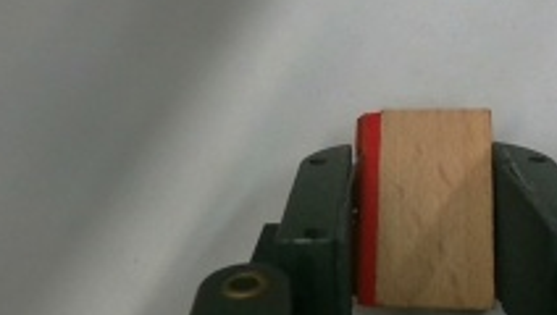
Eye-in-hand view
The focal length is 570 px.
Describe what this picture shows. A dark gripper holds a wooden block with a red side between its fingers, above a plain pale grey surface.
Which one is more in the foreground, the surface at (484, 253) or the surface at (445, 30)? the surface at (484, 253)
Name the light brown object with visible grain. A wooden block
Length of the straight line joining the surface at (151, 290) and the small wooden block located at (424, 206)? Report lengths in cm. 6.2 centimeters
